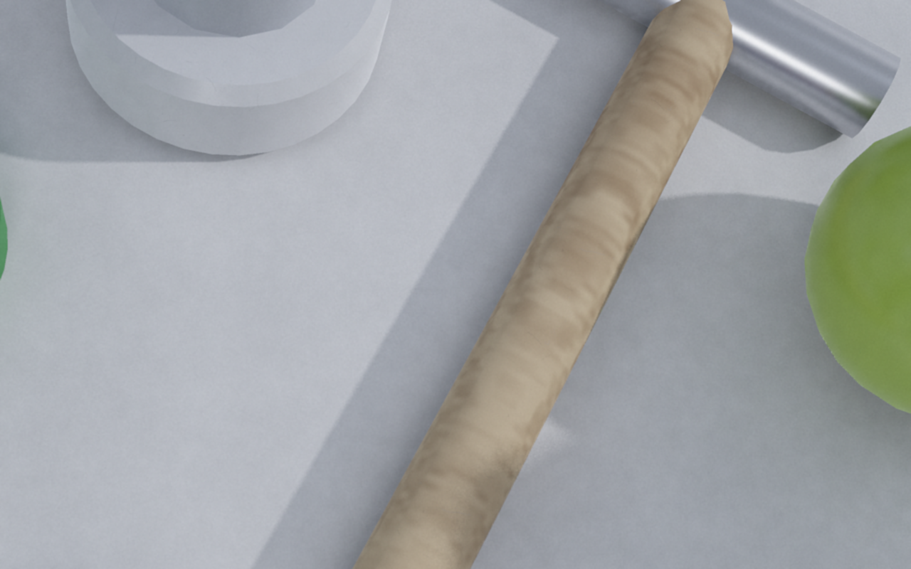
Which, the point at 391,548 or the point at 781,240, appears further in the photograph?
the point at 781,240

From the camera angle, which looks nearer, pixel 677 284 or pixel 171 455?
pixel 171 455

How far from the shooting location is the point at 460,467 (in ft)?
1.173

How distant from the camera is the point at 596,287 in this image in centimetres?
38.5

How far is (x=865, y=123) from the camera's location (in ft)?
1.398

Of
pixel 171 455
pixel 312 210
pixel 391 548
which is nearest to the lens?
pixel 391 548

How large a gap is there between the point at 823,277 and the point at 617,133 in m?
0.067

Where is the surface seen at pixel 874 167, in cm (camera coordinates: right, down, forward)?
(10.5, -2.9, 37.6)

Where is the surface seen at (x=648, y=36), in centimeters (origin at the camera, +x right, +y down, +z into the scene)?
(5.4, -7.0, 42.3)

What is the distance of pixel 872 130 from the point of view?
44.7 centimetres

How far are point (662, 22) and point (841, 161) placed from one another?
0.227ft

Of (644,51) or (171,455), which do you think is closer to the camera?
(171,455)

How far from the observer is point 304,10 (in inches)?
15.15

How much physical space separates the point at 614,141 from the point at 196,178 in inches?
4.42

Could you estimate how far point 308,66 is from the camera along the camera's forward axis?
380mm

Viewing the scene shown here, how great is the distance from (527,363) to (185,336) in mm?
88

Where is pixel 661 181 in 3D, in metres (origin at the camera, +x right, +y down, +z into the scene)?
(0.056, -0.028, 0.404)

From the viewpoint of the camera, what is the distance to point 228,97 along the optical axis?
14.77 inches

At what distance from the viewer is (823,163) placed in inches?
17.28

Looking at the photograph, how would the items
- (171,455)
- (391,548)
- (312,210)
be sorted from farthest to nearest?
1. (312,210)
2. (171,455)
3. (391,548)

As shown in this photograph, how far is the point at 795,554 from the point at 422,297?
0.119m

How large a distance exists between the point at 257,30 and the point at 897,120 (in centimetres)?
19.6

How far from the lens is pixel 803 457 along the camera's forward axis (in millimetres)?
403
